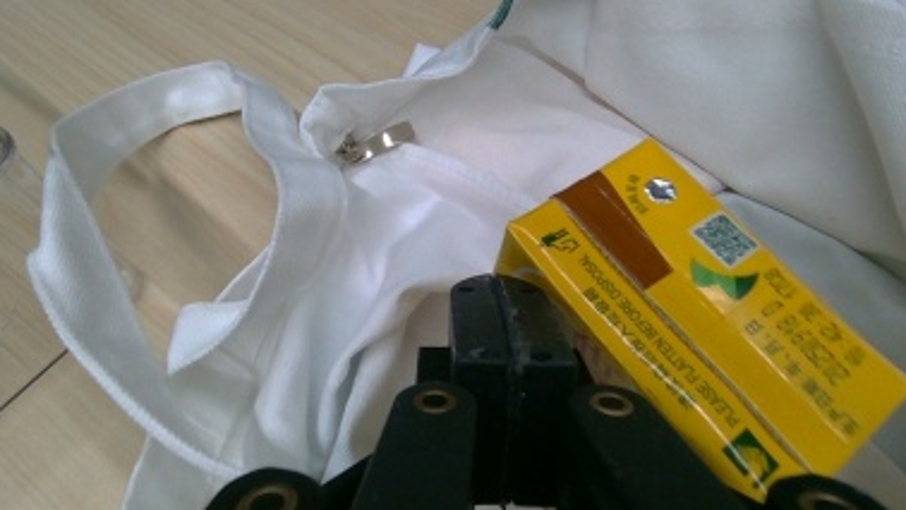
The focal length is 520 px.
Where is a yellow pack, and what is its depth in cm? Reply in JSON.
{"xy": [749, 365], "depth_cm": 9.9}
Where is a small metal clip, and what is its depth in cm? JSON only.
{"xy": [358, 152], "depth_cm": 21.9}
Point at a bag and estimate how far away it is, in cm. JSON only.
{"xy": [784, 82], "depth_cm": 17.0}
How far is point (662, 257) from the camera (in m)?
0.109
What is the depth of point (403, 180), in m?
0.205
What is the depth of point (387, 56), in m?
0.271
